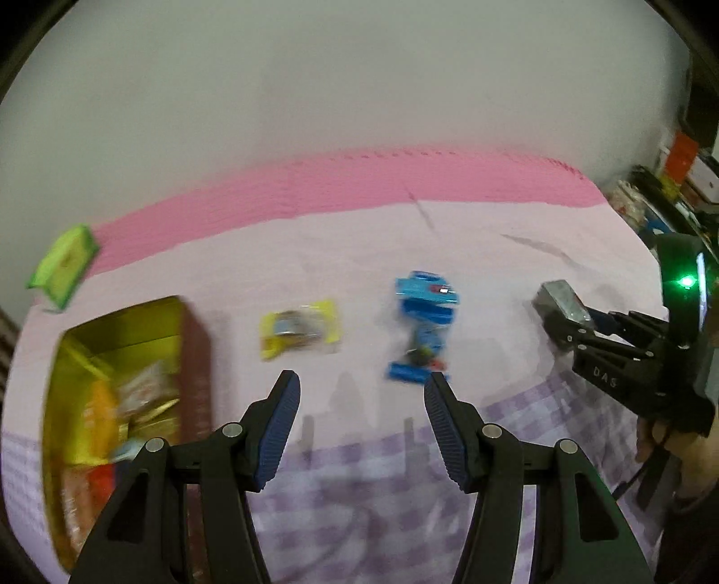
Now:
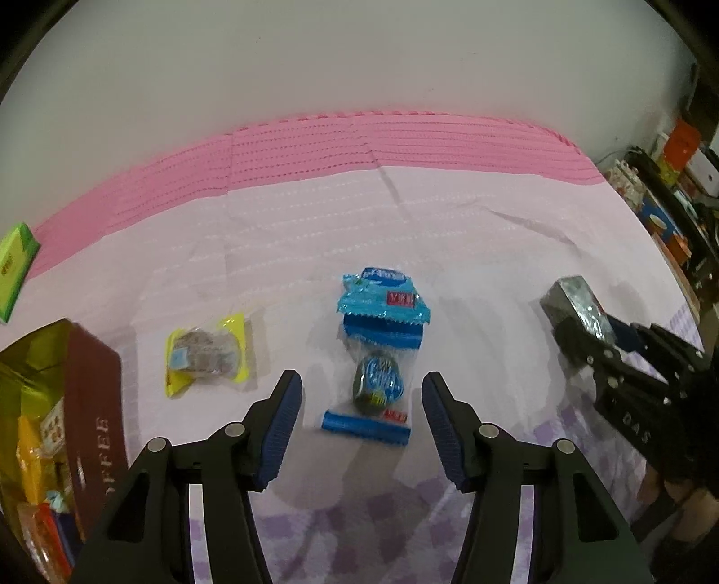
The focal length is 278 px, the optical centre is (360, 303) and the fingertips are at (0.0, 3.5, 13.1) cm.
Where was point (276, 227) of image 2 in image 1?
[340, 244]
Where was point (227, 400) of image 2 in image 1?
[313, 362]
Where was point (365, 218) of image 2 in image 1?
[407, 239]
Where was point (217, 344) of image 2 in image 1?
[309, 318]
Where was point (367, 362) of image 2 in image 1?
[418, 329]
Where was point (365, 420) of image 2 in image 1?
[418, 369]
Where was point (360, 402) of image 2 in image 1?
[415, 354]
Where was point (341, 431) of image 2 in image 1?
[400, 378]
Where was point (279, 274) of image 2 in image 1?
[348, 275]
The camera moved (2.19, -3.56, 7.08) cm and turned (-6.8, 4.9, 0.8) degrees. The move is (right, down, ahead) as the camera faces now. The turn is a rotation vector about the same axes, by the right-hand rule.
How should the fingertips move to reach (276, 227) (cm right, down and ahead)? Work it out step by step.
Match in image 1: (340, 244)
Lens distortion: too large to triangulate
Depth by eye ≈ 20.9 cm
Right of the camera ≈ -6.7 cm
Down from the camera ≈ -6.1 cm
Offset = (right, down, depth) − fingertips = (-6.7, -6.1, 20.9) − (0.0, 3.5, 13.1) = (-6.7, -9.6, 7.8) cm
Between the fingers? no
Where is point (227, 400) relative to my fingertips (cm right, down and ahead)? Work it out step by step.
Match in image 1: (313, 362)
Lens distortion: too large to triangulate
Depth by eye ≈ 13.9 cm
Right of the camera ≈ -7.6 cm
Down from the camera ≈ 5.5 cm
Offset = (right, down, depth) − fingertips = (-7.6, 5.5, 13.9) − (0.0, 3.5, 13.1) = (-7.6, 2.0, 0.8) cm
Between the fingers? no
